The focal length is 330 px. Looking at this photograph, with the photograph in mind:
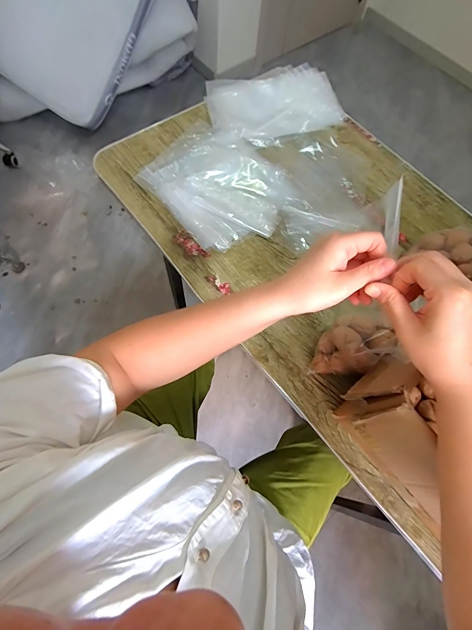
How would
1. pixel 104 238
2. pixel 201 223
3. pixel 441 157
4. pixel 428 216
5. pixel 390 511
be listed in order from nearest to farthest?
pixel 390 511
pixel 201 223
pixel 428 216
pixel 104 238
pixel 441 157

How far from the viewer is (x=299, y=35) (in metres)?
1.900

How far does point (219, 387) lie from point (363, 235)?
995mm

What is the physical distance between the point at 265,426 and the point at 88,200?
4.233ft

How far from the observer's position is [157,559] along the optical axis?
0.241m

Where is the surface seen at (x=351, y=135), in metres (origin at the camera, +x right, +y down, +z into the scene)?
(0.256, -0.397, 0.724)

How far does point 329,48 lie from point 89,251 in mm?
1851

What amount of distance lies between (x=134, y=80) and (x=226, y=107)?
119.4 cm

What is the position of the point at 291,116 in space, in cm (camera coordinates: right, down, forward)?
(11.9, -42.5, 70.1)

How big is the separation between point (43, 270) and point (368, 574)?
1.644 metres

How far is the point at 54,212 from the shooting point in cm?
152.9

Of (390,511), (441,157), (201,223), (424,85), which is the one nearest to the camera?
(390,511)

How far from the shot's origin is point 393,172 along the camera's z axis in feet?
2.231

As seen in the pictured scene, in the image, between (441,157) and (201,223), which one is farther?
(441,157)

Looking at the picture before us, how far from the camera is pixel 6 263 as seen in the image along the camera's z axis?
1.386m

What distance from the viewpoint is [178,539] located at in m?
0.260

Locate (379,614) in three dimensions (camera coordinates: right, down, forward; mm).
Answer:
(429, 894, 979)

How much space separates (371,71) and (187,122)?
177.3 centimetres

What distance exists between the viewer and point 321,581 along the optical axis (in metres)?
1.012

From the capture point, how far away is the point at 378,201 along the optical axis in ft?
2.174

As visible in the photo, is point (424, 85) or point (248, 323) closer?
point (248, 323)

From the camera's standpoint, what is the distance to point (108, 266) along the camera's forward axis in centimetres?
141.4

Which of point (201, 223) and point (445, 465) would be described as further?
point (201, 223)
